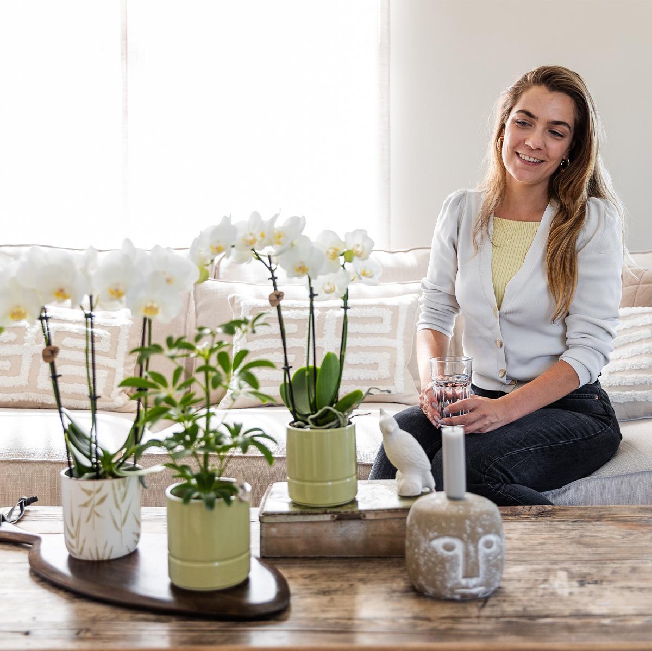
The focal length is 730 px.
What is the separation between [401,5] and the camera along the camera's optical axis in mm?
3059

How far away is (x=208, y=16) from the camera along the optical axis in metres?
3.06

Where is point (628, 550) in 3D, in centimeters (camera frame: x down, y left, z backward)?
(33, -44, -107)

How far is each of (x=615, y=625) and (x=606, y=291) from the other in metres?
1.09

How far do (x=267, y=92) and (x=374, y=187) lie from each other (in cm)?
60

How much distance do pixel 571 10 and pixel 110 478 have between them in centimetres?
281

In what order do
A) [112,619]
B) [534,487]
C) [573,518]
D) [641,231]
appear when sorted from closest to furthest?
1. [112,619]
2. [573,518]
3. [534,487]
4. [641,231]

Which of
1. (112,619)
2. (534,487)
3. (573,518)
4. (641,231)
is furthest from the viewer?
(641,231)

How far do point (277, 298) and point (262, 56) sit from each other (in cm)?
234

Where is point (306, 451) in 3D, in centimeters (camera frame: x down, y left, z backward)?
(18, 3, -105)

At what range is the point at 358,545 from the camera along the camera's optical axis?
1.07 m

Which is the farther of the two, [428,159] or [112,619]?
[428,159]

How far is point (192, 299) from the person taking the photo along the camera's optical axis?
8.29 ft

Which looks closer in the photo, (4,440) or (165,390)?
(165,390)

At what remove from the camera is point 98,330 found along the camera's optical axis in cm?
230

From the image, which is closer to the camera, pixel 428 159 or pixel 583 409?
pixel 583 409

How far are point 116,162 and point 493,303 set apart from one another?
194 cm

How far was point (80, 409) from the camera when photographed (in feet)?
7.41

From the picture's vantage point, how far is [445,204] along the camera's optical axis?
80.1 inches

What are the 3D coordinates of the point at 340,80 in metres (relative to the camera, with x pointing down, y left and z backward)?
(-1.03, -0.06, -3.06)

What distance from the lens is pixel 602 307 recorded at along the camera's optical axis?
5.82ft

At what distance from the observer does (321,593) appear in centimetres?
95

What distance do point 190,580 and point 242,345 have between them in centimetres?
137
